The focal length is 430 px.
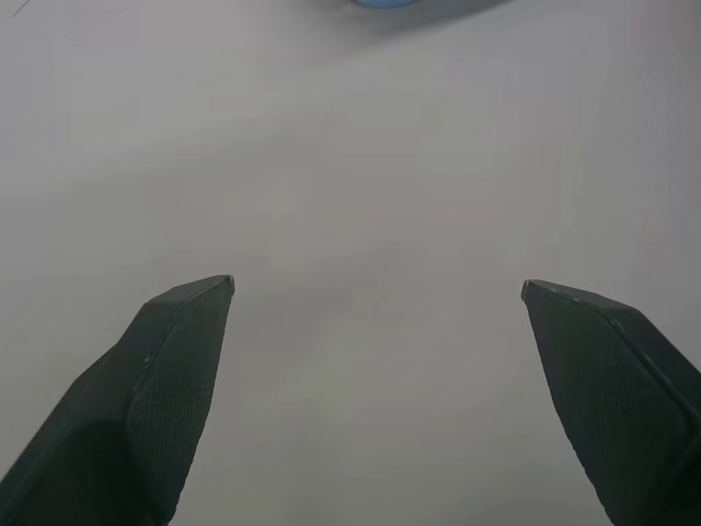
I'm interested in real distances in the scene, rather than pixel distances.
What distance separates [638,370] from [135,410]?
7.2cm

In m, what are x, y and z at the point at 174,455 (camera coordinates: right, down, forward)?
(-0.028, 0.030, 0.068)

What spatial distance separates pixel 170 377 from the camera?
6.7 cm

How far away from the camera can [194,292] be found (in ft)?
0.269

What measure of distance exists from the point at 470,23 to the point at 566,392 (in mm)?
200

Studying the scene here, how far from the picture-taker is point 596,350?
73 millimetres

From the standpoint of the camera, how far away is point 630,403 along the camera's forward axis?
65 millimetres

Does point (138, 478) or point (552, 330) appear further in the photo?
point (552, 330)

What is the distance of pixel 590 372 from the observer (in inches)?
2.92

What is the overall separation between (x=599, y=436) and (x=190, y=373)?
0.070 meters

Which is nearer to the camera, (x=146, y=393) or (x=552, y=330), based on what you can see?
(x=146, y=393)

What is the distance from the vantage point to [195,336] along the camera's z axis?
0.077 m

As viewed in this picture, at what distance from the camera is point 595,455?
7.3 cm

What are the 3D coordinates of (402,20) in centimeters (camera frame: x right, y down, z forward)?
(2.7, -12.7, 22.3)

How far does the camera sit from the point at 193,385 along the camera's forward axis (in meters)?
0.075

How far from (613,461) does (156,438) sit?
0.071 meters

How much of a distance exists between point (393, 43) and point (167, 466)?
217mm

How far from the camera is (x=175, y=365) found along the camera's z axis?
0.224 ft

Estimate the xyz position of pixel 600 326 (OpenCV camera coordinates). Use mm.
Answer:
(42, 10, 72)

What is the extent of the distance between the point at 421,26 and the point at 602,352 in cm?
20.3

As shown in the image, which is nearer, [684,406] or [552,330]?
[684,406]
